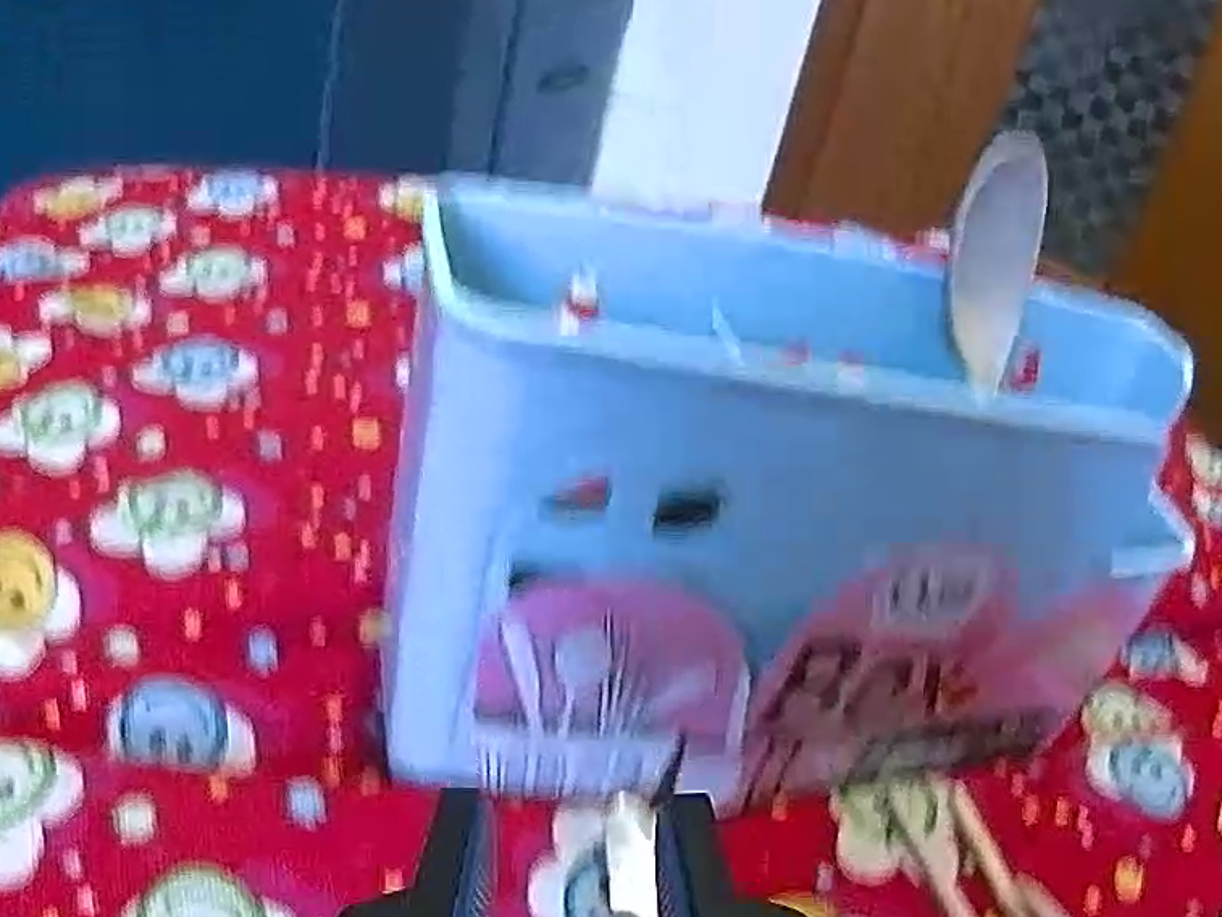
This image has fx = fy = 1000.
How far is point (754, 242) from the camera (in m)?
0.205
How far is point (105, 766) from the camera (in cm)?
19.6
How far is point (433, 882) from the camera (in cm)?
10.2
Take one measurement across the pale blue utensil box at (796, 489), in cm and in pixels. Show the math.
True span ≈ 12.6 cm
Endpoints: (765, 793), (823, 233)
Apparent span = √((823 − 765)² + (793 − 233)²) = 563 px
